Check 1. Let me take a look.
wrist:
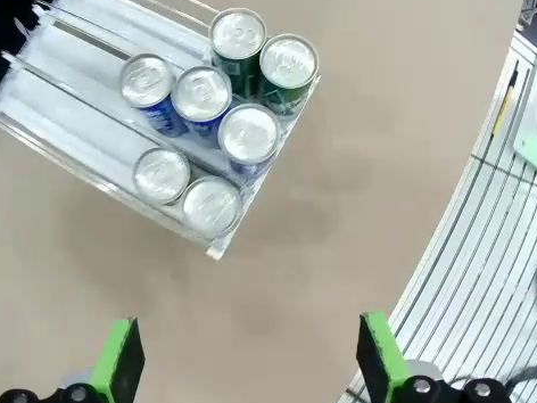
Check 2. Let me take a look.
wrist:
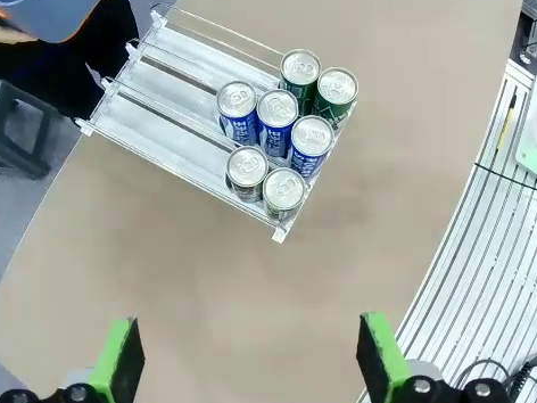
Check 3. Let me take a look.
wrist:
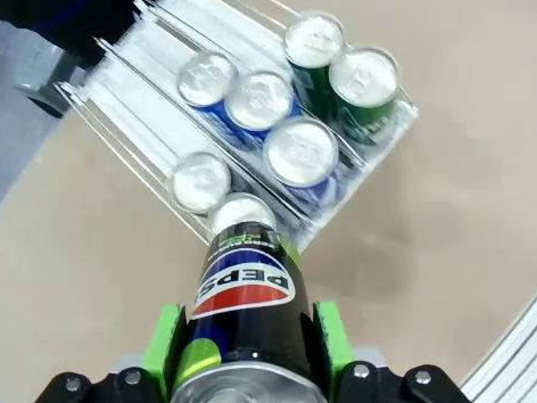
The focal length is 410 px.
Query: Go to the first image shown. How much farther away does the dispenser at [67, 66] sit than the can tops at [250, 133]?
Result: ~0.128 m
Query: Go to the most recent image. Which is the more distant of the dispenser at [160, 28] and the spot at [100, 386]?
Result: the dispenser at [160, 28]
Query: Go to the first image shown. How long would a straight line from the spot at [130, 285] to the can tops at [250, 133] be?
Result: ~0.255 m
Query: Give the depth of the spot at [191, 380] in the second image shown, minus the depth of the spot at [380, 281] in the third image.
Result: 0.172 m
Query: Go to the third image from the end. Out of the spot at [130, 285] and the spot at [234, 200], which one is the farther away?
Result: the spot at [130, 285]
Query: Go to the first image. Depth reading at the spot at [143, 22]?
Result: ~0.476 m
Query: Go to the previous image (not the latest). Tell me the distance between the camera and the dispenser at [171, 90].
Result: ~0.641 m
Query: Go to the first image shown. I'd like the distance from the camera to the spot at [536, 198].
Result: ~0.648 m
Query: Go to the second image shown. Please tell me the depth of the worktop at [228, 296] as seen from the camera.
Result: ~0.592 m
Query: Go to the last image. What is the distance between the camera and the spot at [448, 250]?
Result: ~0.387 m
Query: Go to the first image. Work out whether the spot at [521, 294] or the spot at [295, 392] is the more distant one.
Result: the spot at [521, 294]
